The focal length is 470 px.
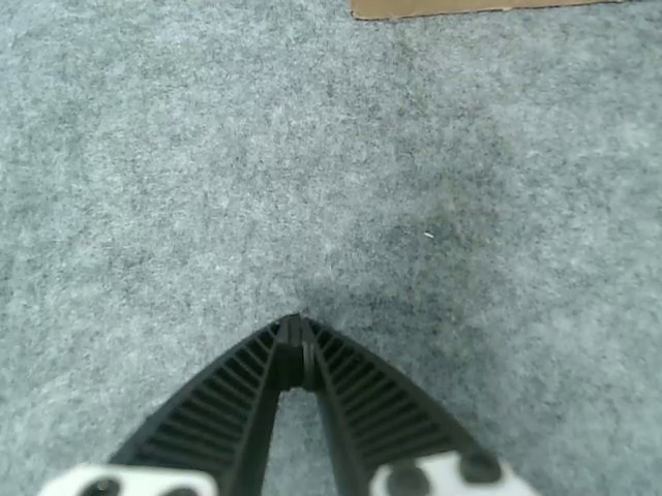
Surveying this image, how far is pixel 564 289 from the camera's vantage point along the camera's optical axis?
16.4cm

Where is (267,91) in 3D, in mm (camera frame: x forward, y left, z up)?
(186, 25, 62)

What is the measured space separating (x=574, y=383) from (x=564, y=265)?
0.041 metres

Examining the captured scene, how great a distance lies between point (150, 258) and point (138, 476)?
10.3 cm

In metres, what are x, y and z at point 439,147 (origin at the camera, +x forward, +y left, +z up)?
(0.180, -0.042, 0.039)

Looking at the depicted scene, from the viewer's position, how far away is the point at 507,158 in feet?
0.588

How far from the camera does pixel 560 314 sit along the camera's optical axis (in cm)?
16.1

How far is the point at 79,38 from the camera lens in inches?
7.50

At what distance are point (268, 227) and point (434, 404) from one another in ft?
0.321

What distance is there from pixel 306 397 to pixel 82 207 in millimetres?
104

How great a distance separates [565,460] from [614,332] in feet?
0.152

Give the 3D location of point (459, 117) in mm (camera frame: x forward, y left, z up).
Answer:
(184, -51, 52)

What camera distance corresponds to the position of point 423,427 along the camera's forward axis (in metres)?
0.083

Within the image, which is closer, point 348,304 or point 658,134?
point 348,304

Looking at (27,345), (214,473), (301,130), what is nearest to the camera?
(214,473)

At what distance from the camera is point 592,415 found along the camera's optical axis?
0.497ft

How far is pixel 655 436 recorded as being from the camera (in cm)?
15.0

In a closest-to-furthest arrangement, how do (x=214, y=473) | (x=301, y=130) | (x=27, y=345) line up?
(x=214, y=473)
(x=27, y=345)
(x=301, y=130)

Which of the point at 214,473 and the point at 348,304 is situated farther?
the point at 348,304

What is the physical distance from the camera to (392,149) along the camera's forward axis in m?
0.179

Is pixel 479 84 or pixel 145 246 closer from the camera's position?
pixel 145 246

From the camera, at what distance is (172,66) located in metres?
0.188

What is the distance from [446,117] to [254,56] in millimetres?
81
